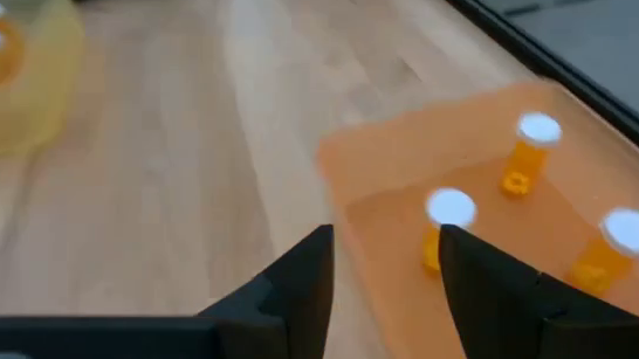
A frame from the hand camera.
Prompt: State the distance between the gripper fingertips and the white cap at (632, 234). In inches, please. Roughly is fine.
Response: I estimate 6 inches.

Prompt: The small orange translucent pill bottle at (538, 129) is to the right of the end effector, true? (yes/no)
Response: Yes

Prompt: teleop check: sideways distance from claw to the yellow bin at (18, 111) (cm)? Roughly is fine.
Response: Estimate: 30 centimeters to the left.

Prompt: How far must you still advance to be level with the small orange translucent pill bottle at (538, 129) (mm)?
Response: The small orange translucent pill bottle at (538, 129): 144 millimeters.

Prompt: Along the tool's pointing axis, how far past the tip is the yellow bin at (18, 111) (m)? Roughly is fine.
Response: 0.23 meters.

